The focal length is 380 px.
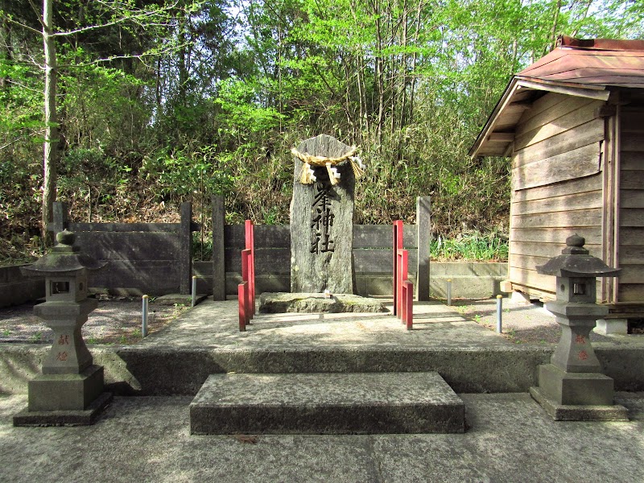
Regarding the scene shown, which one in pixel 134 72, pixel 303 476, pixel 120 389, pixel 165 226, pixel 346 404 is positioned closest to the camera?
pixel 303 476

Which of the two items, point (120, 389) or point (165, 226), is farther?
point (165, 226)

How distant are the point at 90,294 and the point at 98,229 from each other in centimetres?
122

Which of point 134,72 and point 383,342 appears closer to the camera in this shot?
point 383,342

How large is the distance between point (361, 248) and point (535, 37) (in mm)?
10098

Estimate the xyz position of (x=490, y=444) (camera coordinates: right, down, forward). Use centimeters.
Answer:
(126, 151, 282)

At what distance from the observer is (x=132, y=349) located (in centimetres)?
362

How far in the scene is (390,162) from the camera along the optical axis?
33.0 ft

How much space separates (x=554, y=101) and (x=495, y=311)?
3.23 m

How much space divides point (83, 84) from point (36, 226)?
4121 millimetres

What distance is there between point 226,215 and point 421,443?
8066 mm

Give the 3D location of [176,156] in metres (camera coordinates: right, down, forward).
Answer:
(-4.26, -2.49, 11.10)

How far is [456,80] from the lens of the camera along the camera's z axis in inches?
424

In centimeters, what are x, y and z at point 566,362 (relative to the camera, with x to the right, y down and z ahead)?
(211, 105, 327)

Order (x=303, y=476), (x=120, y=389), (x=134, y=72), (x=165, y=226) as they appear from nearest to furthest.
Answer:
(x=303, y=476), (x=120, y=389), (x=165, y=226), (x=134, y=72)

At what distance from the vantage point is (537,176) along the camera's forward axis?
5.96m

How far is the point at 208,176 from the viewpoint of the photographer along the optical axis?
1028 centimetres

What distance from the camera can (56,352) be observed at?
10.6 ft

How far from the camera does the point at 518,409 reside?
3385mm

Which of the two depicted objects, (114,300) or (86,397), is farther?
(114,300)

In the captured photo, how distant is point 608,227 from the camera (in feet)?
14.6

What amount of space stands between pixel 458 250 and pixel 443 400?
602cm

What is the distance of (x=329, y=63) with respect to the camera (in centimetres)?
1134
